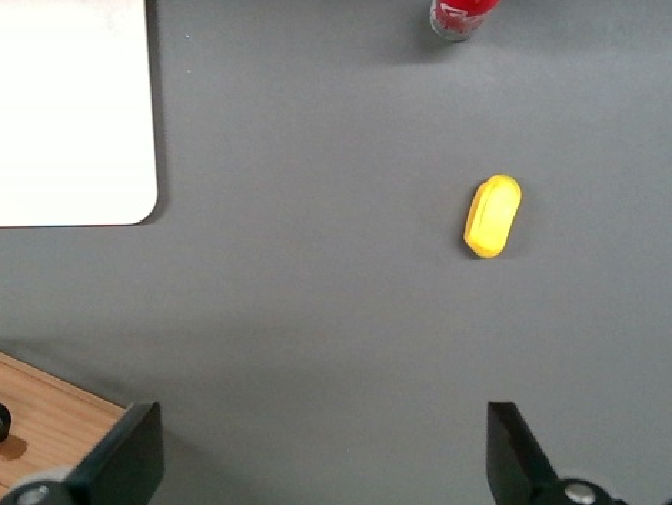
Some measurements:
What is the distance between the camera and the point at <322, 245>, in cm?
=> Somewhere near 58.9 cm.
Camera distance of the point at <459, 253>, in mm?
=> Around 579 mm.
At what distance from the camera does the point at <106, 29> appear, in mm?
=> About 565 mm from the camera.
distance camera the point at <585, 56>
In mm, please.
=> It's roughly 535 mm from the lens.
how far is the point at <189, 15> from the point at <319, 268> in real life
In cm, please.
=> Roughly 29.5 cm in a straight line.
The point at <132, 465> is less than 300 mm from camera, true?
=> Yes.
